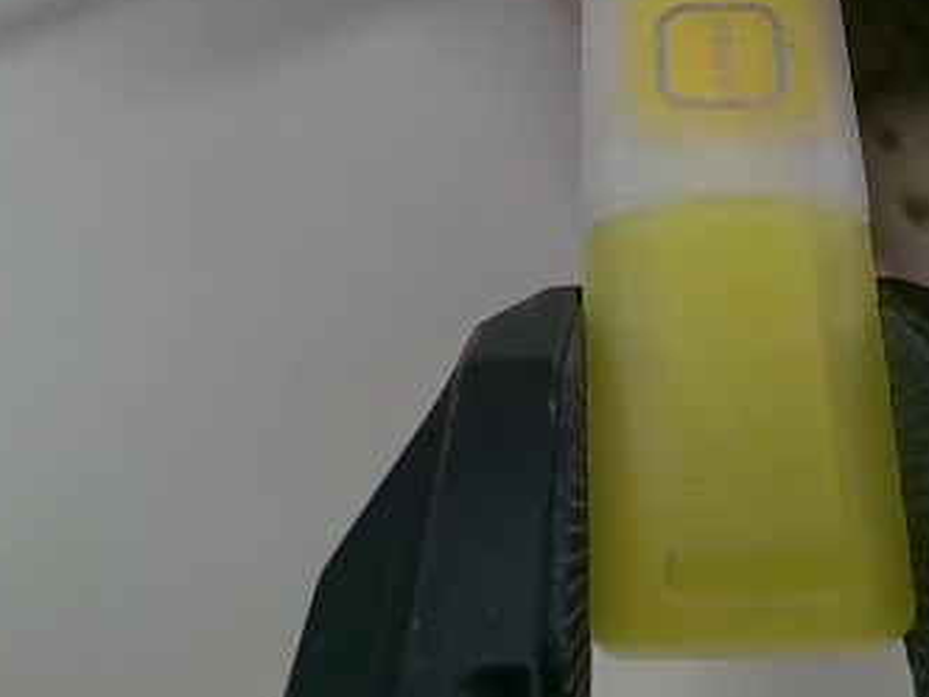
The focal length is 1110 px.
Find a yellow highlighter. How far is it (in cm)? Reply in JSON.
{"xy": [745, 519], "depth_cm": 8.1}
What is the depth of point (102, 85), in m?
0.165
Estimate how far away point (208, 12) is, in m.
0.173
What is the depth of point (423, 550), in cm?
6.4
